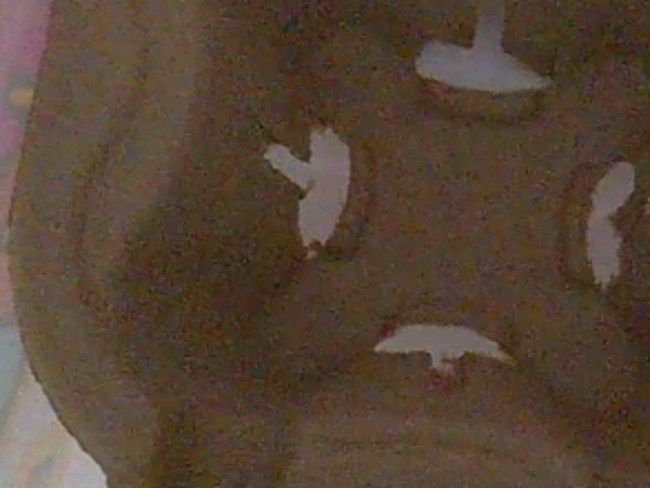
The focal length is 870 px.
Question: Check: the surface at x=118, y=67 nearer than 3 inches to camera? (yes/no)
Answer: no

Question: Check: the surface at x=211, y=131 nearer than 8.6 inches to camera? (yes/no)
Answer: yes

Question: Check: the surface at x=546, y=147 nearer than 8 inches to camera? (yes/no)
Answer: yes

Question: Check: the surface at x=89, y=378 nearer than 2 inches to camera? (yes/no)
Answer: no

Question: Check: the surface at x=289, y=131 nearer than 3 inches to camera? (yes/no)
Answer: no

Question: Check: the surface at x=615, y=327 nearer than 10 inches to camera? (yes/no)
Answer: yes

